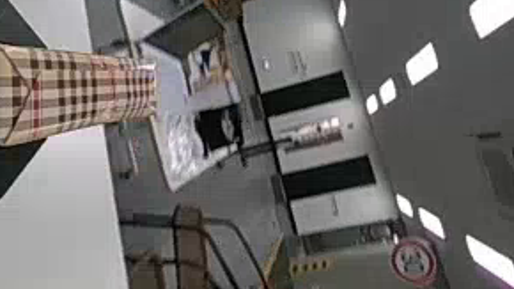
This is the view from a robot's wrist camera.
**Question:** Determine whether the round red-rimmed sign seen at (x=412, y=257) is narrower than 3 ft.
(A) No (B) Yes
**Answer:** (B)

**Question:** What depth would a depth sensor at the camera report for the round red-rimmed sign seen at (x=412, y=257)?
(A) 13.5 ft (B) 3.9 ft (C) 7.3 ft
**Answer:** (A)

